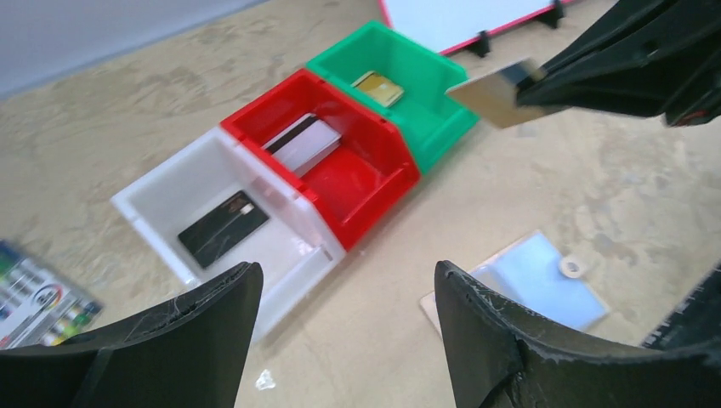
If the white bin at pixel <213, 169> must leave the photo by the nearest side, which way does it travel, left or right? left
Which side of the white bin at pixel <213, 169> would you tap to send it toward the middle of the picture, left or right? left
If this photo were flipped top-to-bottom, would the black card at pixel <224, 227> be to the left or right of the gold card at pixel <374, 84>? left
